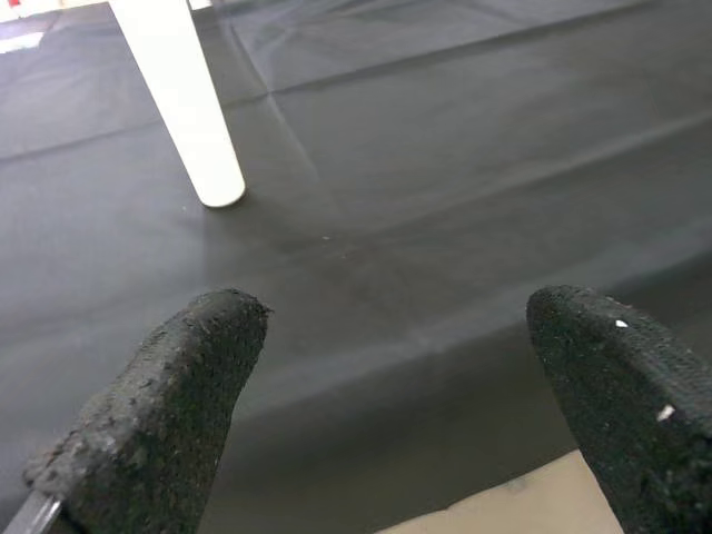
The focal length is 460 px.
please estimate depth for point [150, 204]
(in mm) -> 328
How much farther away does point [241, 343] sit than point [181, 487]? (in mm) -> 23
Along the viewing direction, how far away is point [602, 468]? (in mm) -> 76
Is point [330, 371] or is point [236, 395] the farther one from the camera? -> point [330, 371]
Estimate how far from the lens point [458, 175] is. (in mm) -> 323
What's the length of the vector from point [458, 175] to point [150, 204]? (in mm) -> 222
